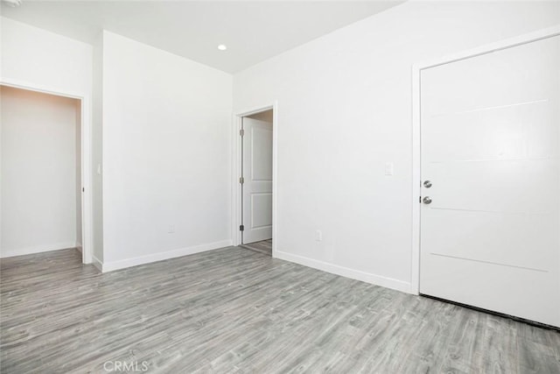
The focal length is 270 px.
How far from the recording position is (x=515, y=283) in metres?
2.06

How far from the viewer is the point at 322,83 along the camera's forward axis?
3.21 meters

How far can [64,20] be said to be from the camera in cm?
287

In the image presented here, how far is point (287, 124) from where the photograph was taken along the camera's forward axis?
3.58 meters

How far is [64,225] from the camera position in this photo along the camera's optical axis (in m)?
4.19

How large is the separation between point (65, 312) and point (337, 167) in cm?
285

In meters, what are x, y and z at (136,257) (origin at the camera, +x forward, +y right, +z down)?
(3.38, -1.82, 0.89)

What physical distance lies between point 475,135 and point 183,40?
3304mm

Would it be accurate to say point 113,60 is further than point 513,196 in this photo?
Yes

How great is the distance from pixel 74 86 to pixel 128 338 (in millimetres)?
3134

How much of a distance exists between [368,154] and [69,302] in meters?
3.13

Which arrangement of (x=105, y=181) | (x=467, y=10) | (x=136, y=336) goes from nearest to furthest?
1. (x=136, y=336)
2. (x=467, y=10)
3. (x=105, y=181)

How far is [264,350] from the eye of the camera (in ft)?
5.53

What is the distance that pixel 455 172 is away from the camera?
7.61 ft

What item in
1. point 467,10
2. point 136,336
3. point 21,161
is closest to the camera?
point 136,336

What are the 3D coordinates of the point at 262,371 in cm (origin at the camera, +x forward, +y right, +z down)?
(150, -10, 103)

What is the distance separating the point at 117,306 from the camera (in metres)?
2.28

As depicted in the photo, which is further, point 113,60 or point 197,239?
point 197,239

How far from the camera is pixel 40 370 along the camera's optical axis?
58.8 inches

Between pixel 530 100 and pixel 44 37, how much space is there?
4848 mm

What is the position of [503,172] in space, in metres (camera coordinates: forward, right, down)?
(2.10, 1.76, -0.12)

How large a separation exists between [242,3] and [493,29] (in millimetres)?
2166
